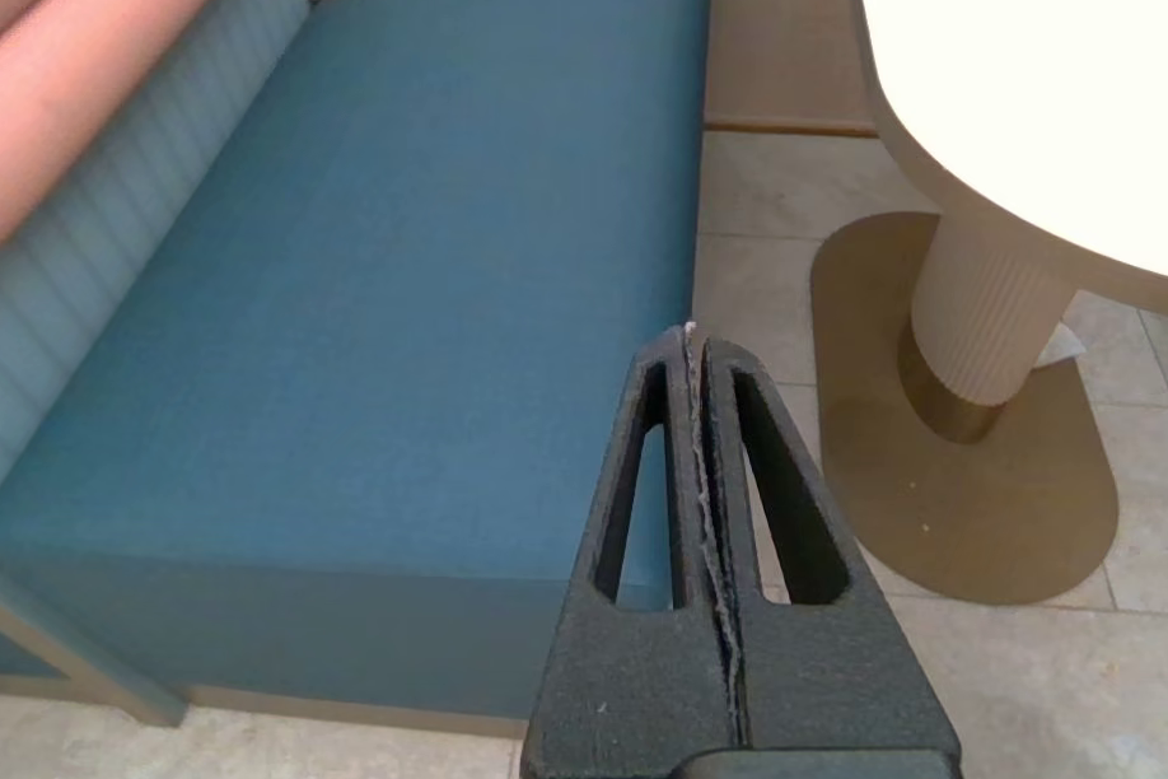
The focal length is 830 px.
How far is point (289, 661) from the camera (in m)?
0.734
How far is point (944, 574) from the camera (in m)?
1.024
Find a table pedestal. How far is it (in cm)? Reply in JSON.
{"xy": [970, 476], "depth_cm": 111.0}
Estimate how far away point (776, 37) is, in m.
1.459
